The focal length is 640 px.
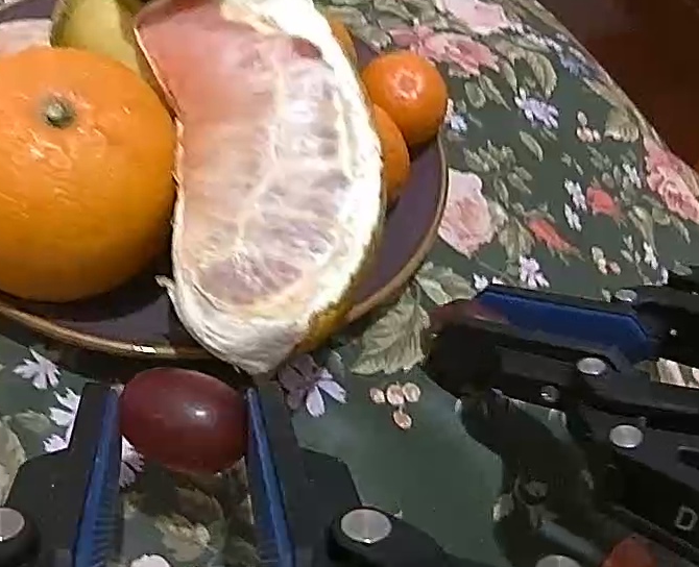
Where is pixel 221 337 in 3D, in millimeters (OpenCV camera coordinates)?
(-27, 11, 135)

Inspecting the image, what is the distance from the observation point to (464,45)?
33.2cm

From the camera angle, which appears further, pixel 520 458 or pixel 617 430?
pixel 520 458

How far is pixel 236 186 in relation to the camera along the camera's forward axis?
14.5 cm

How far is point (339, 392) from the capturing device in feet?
0.588

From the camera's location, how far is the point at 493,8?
0.390 m

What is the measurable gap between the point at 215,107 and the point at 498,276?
4.73 inches

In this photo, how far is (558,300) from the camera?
0.181m

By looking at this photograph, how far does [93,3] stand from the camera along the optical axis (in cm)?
17.4

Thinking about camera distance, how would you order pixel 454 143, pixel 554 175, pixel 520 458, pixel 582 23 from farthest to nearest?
pixel 582 23, pixel 554 175, pixel 454 143, pixel 520 458

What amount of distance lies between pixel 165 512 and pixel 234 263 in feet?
0.211

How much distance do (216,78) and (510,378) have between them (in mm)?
108

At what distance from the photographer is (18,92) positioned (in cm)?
12.9

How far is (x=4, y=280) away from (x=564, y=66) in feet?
1.095

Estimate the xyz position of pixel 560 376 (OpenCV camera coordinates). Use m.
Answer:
(0.054, 0.023, 0.155)

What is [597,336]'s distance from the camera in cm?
17.3

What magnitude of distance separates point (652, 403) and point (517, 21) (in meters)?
0.327

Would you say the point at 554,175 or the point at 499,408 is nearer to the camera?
the point at 499,408

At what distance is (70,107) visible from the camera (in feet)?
0.434

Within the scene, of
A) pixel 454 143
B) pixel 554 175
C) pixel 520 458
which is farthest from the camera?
pixel 554 175

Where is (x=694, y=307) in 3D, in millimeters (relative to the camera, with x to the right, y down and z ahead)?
(102, 8, 169)

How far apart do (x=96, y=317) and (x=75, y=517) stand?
0.278 ft

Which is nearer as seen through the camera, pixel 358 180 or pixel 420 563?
pixel 420 563
